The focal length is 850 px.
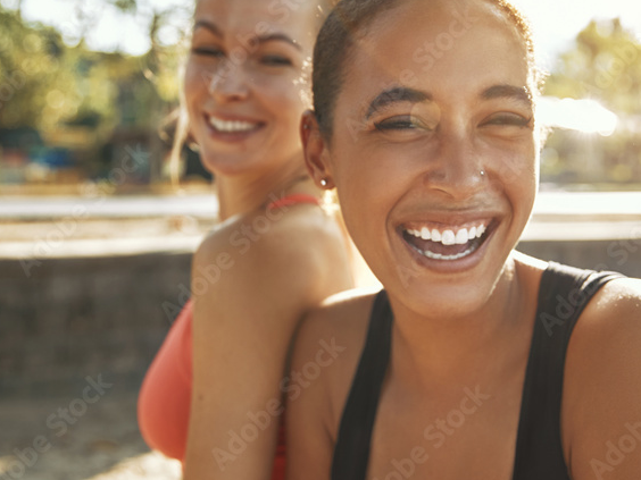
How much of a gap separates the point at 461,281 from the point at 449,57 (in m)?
0.40

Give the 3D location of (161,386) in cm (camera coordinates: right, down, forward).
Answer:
(-39, 36, 209)

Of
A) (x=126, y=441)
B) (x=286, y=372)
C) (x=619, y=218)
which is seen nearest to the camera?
(x=286, y=372)

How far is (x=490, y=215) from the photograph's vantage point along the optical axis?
1.53 meters

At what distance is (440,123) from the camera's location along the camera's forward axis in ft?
4.99

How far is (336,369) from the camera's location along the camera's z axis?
1.80 meters

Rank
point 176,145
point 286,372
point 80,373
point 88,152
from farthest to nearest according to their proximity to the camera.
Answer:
point 88,152 > point 80,373 > point 176,145 > point 286,372

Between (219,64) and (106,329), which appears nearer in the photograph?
(219,64)

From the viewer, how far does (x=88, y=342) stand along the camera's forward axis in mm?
6307

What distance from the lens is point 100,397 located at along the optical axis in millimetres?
6161

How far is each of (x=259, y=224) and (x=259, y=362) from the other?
31cm

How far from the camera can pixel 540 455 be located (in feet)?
4.64

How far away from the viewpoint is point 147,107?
101ft

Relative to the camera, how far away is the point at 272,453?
5.89 ft

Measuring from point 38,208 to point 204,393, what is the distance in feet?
67.9

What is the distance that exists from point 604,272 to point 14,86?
1330 inches

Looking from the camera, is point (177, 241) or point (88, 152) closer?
point (177, 241)

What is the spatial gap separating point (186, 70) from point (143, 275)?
4291 millimetres

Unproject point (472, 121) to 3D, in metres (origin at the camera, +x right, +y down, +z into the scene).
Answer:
(0.27, -0.21, 1.51)

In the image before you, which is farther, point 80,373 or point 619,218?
point 619,218

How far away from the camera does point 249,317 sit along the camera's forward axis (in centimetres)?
178

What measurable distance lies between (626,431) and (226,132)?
1381 mm

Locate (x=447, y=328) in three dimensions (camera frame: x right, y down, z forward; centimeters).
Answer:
(25, 17, 164)
